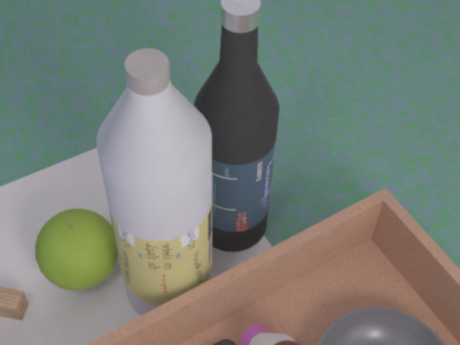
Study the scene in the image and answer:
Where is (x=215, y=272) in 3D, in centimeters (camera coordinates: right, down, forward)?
(-1.5, 10.3, 74.1)

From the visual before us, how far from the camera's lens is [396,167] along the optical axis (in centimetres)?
83.2

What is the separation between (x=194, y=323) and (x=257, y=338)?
0.208 ft

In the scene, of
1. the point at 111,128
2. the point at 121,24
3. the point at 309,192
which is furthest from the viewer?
the point at 121,24

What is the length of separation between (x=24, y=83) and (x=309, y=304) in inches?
18.09

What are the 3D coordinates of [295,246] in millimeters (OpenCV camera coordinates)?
(61, 70, 674)

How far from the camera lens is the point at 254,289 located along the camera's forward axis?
69.2cm

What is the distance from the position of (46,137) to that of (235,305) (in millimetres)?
321

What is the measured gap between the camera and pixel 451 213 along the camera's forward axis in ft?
2.603

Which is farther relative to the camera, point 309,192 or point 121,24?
point 121,24

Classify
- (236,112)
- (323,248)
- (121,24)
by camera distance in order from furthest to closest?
(121,24) > (323,248) > (236,112)

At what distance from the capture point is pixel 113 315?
708 mm

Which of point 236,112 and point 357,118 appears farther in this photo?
point 357,118

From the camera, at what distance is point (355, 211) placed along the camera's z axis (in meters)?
0.699

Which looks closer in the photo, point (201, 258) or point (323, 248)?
point (201, 258)

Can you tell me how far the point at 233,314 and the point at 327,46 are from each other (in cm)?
41.7

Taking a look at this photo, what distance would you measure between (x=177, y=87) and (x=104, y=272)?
29.9 centimetres

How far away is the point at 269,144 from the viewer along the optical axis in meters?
0.637

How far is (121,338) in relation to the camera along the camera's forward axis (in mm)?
614

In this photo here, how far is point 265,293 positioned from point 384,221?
5.55 inches

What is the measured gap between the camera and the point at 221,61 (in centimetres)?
57.8

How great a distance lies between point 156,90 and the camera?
48.5 cm

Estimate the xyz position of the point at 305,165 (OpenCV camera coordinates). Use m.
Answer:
(0.088, -0.008, 0.831)
